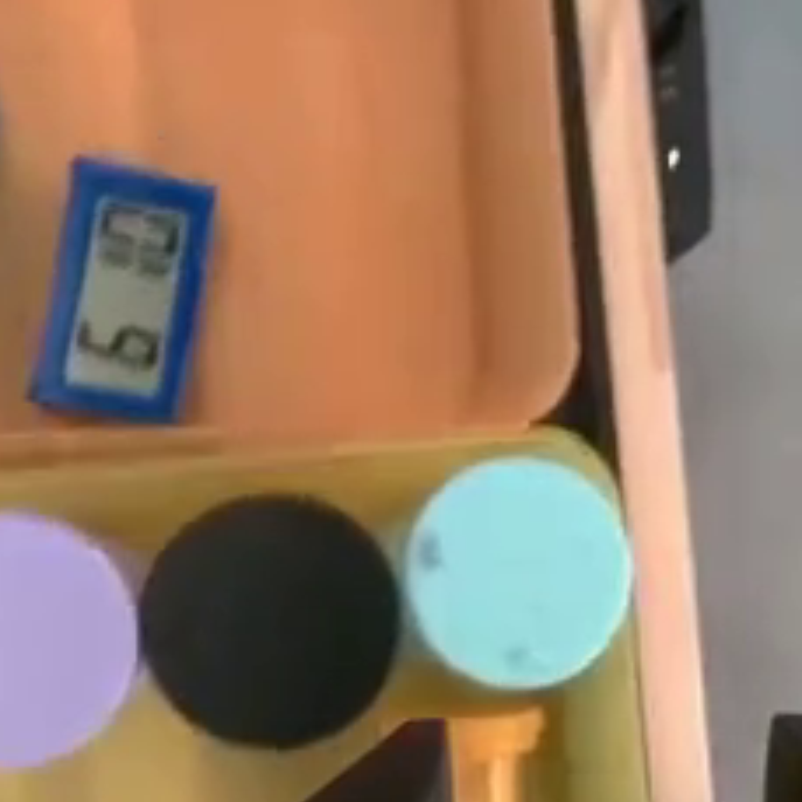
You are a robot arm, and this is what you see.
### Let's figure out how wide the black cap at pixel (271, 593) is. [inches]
roughly 1.8 inches

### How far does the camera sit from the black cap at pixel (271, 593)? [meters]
roughly 0.201 meters

